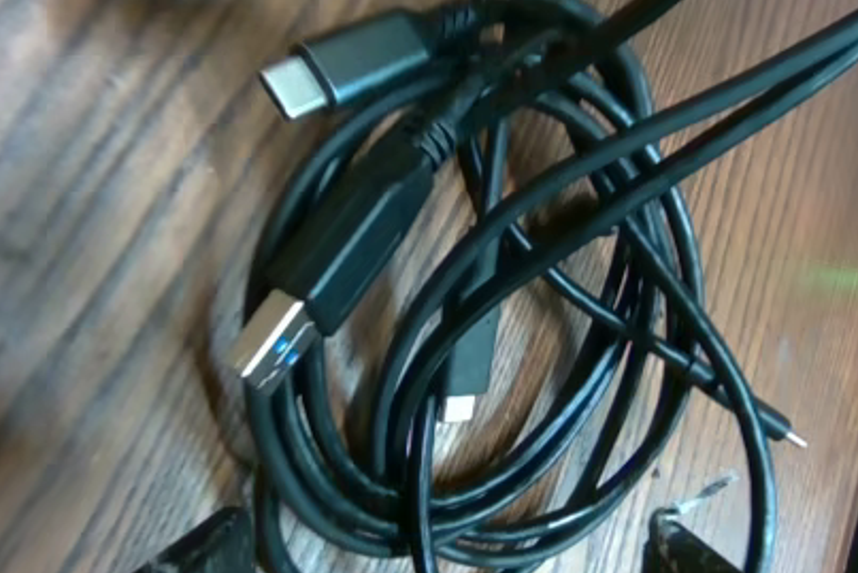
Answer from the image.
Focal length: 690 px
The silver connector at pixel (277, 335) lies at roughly 110 mm from the camera.
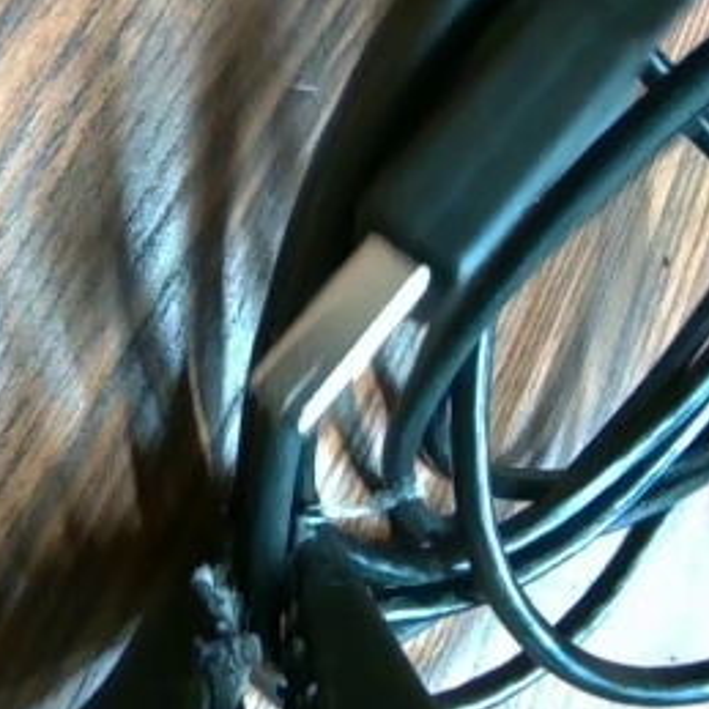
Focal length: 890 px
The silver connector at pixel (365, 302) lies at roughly 81 mm from the camera.
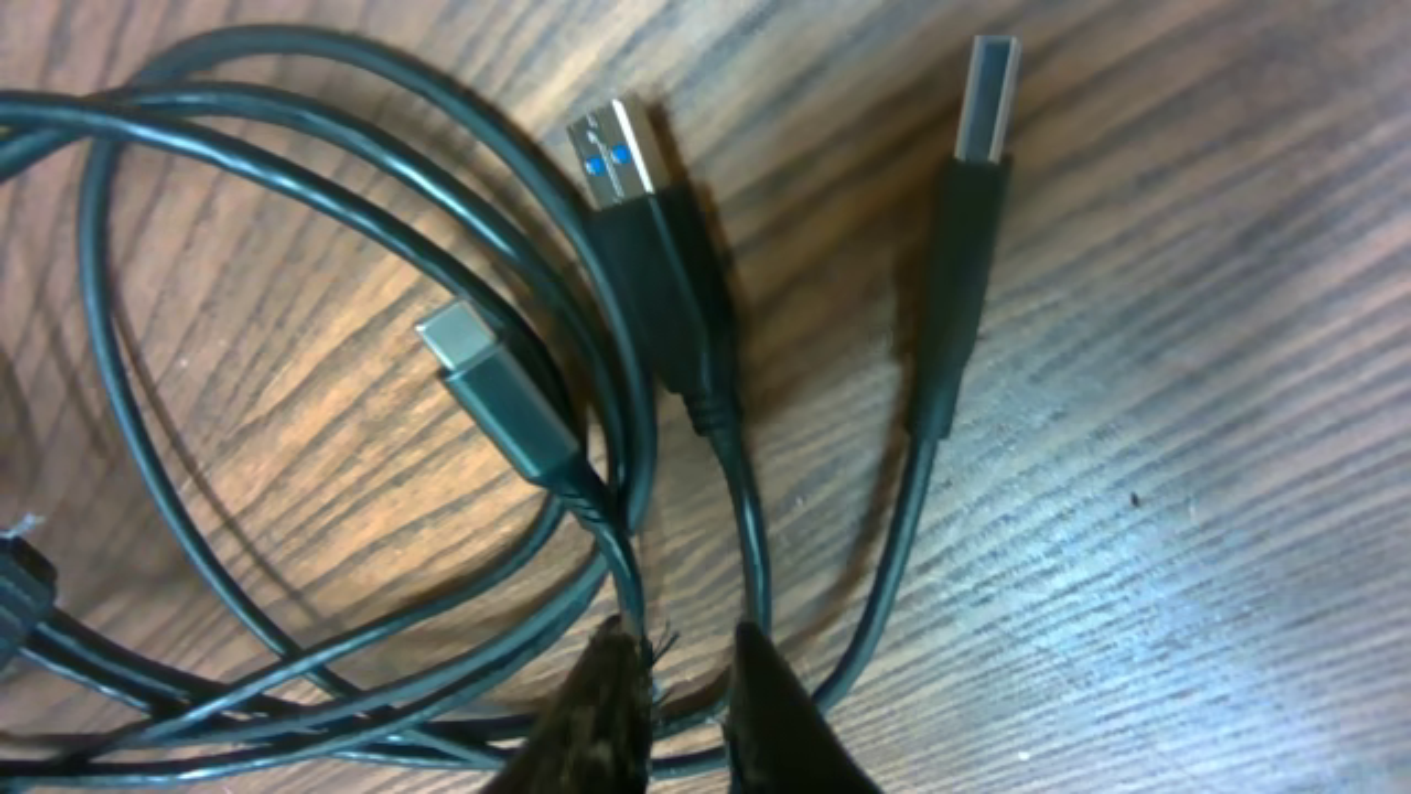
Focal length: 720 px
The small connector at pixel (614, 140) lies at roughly 97 mm from the camera.
